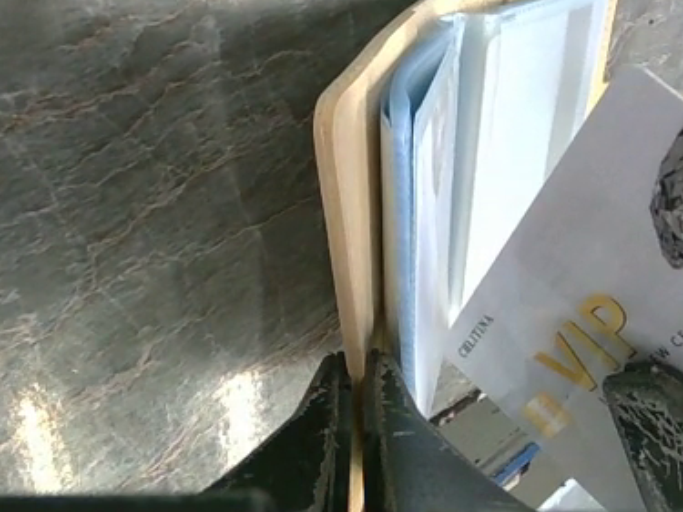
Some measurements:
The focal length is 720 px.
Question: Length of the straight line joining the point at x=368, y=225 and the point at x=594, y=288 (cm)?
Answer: ~4.0 centimetres

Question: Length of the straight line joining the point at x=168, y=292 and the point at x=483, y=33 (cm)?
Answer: ~9.5 centimetres

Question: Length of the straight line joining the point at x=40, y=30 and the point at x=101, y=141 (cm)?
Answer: ~2.0 centimetres

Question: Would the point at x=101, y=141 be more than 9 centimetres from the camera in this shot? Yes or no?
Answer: yes

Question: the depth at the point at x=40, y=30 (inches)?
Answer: ~4.3 inches

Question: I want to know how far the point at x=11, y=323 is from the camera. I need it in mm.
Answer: ~124 millimetres

